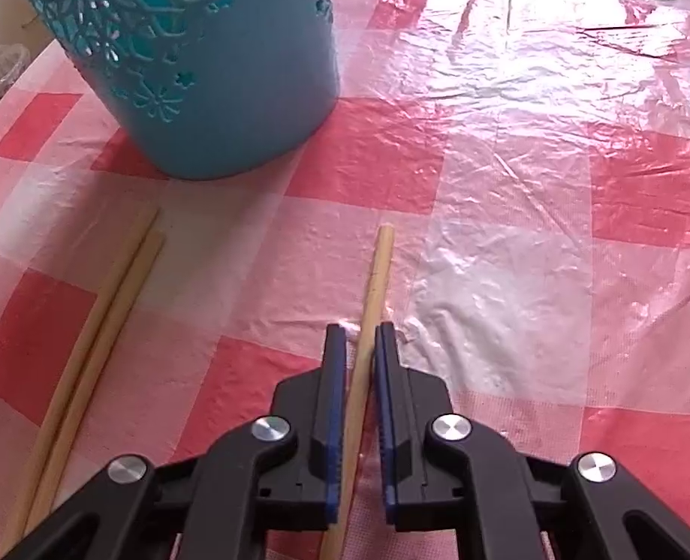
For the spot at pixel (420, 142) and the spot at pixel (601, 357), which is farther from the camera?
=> the spot at pixel (420, 142)
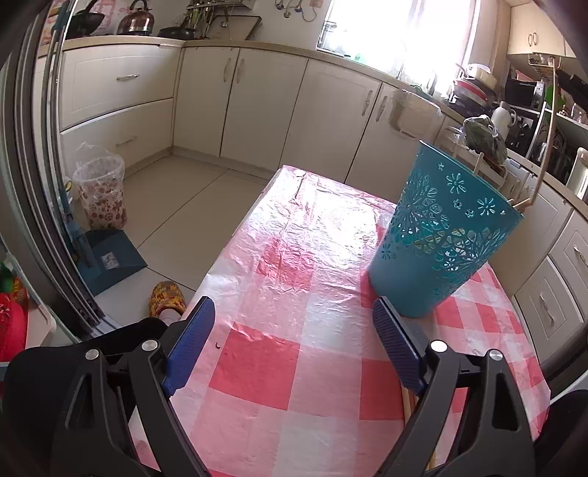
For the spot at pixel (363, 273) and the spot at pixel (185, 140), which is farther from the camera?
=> the spot at pixel (185, 140)
